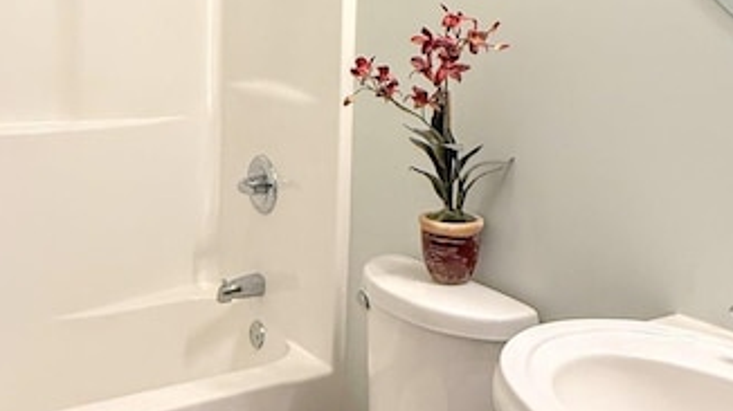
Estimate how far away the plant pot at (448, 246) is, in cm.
139.5
